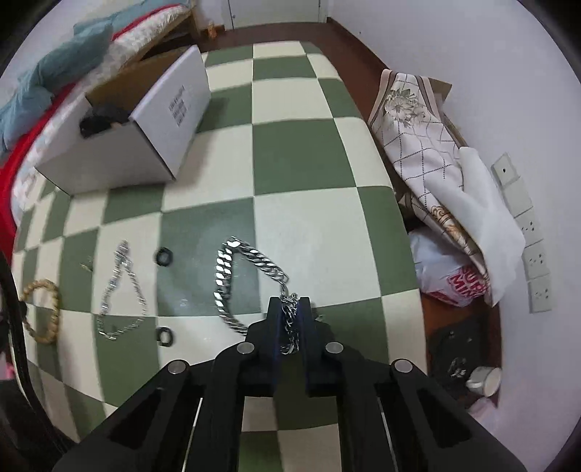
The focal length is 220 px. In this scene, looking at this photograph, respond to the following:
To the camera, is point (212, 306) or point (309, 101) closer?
point (212, 306)

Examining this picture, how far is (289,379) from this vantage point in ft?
0.387

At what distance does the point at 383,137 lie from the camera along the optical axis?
50.5 cm

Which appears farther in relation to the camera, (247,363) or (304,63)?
(304,63)

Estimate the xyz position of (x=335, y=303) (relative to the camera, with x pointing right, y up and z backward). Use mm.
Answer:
(28, -35, -133)

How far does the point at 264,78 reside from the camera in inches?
8.21

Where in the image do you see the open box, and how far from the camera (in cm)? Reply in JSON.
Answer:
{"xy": [145, 134], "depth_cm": 11.0}

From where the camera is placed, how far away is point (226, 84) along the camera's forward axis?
0.207 m

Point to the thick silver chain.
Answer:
(232, 276)

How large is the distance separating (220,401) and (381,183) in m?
0.169

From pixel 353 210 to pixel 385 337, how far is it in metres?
0.089

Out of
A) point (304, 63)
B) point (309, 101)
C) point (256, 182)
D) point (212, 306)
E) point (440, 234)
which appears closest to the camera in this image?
point (212, 306)

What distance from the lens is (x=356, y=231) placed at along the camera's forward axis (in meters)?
0.147

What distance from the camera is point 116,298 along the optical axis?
0.133 meters

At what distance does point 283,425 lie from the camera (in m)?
0.108

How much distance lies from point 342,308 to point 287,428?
8.8 cm

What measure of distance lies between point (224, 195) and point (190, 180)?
36 mm

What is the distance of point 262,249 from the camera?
0.472 feet

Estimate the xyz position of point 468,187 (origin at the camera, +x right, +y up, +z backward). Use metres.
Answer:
(0.402, 0.133, -0.369)
